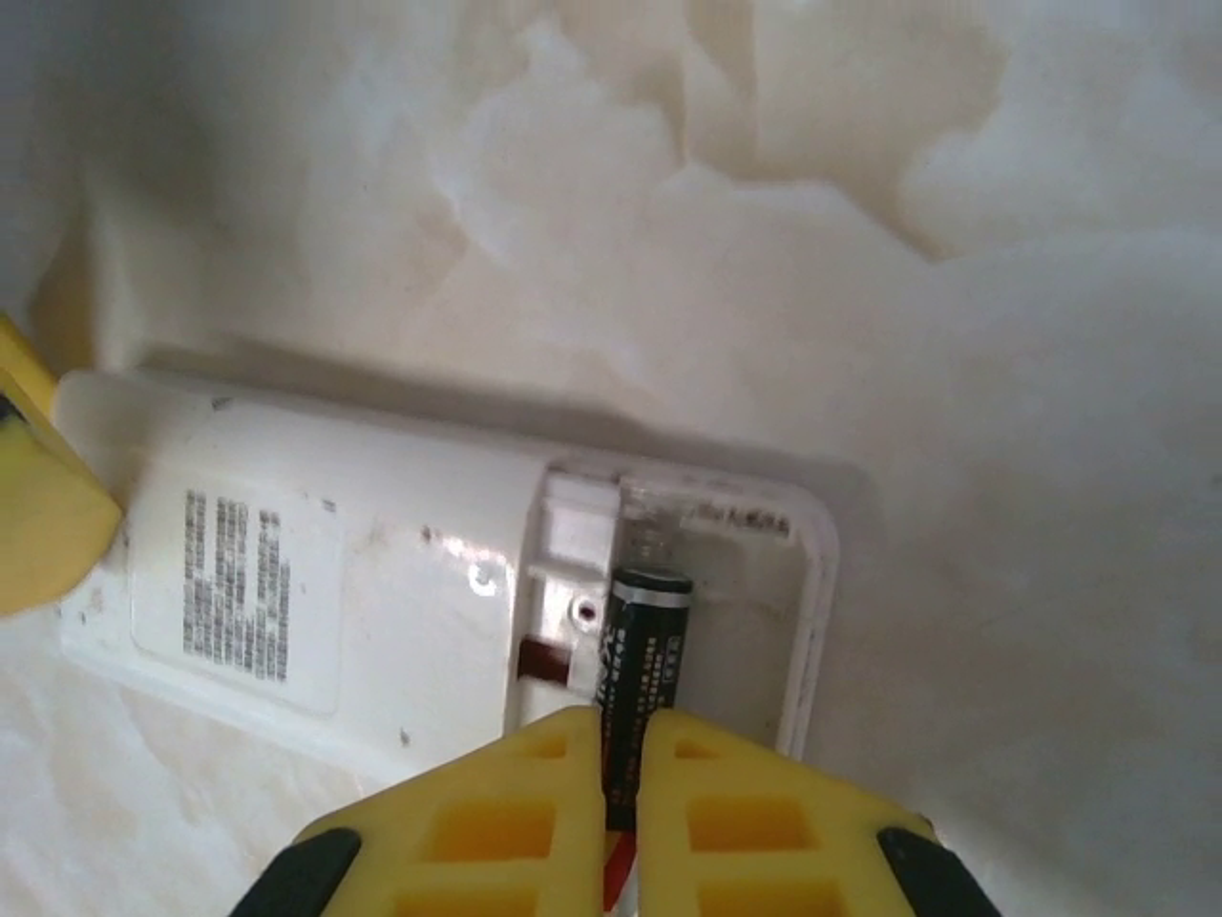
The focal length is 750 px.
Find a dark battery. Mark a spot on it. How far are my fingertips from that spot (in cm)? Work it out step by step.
Where the fingertips would meet: at (616, 750), depth ≈ 9.3 cm
Dark battery: at (652, 597), depth ≈ 9.0 cm
Ahead = object depth − fingertip depth = 9.0 − 9.3 = -0.3 cm
Right of the fingertips ≈ 0.4 cm
Down from the fingertips ≈ -2.0 cm
Total distance = √(ahead² + right² + down²) = √((-0.3)² + 0.4² + (-2.0)²) = 2.1 cm
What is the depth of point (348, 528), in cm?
10.1
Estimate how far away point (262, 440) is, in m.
0.105
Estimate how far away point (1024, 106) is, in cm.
8.4
